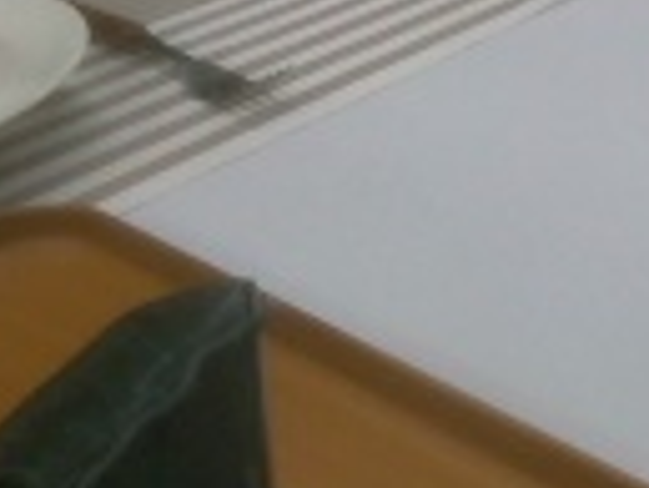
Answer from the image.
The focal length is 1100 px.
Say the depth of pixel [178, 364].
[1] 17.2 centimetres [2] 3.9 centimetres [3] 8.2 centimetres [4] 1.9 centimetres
3
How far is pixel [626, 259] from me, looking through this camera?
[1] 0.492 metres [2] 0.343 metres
2
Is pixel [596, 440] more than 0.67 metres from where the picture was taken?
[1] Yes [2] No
2
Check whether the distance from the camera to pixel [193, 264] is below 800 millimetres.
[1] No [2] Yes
2
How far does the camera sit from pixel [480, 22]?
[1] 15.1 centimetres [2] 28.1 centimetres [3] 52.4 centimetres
3
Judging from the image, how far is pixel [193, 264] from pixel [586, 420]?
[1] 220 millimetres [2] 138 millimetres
2
